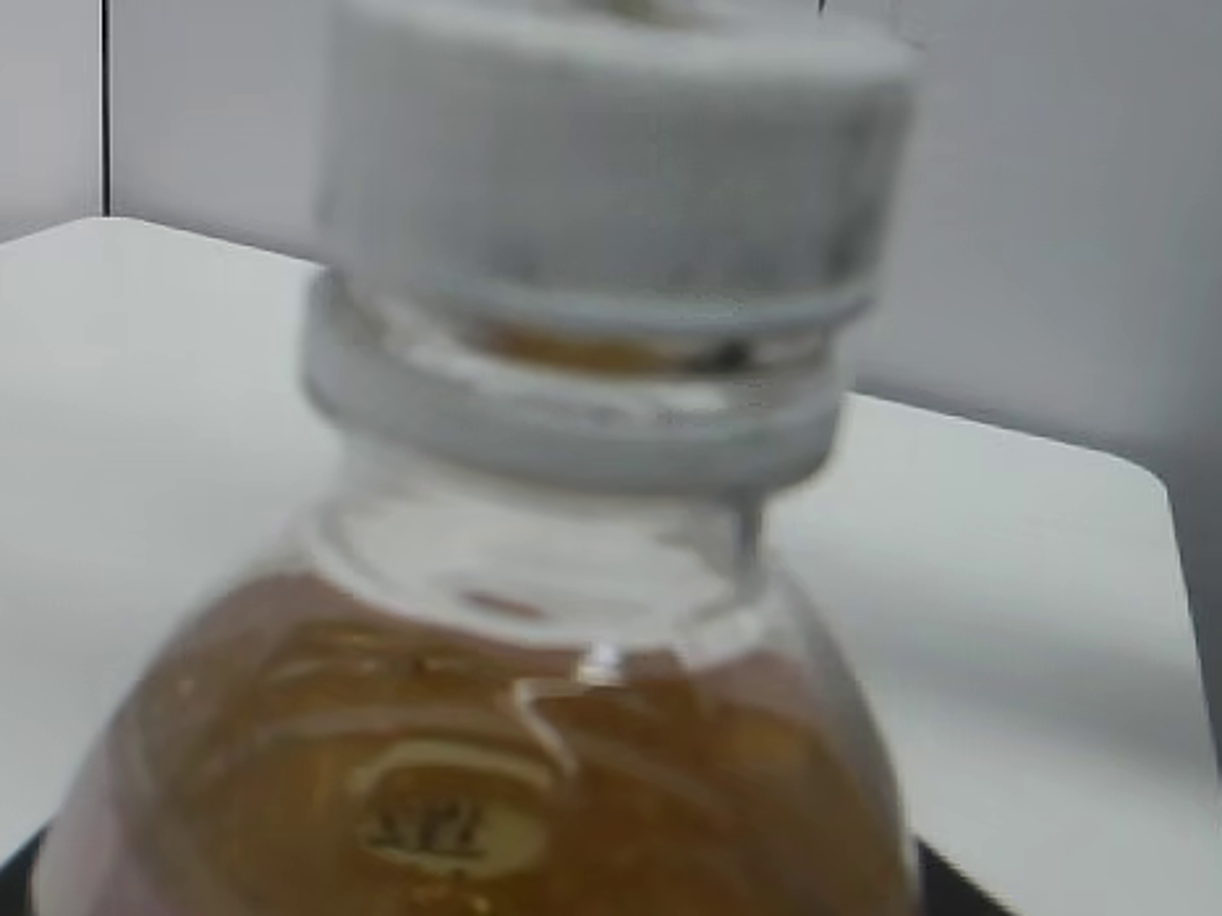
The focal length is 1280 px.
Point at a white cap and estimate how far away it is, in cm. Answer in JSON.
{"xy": [590, 160], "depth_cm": 57.2}
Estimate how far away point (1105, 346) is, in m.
0.584
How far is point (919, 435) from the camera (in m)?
0.580
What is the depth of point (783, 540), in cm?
48.0
